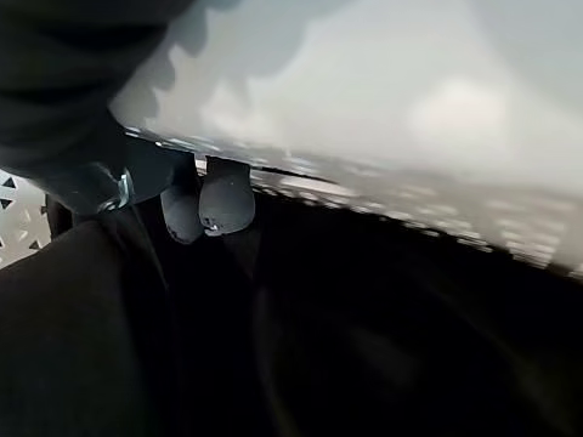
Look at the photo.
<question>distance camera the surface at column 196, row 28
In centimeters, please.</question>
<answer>6</answer>
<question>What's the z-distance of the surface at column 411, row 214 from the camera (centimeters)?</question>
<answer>10</answer>
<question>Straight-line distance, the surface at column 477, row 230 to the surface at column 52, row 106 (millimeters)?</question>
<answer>92</answer>
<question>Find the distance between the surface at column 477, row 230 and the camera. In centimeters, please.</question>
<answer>9</answer>
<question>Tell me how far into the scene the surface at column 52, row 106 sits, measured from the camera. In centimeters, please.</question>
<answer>6</answer>
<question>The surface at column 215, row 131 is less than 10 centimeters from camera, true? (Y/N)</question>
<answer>Y</answer>
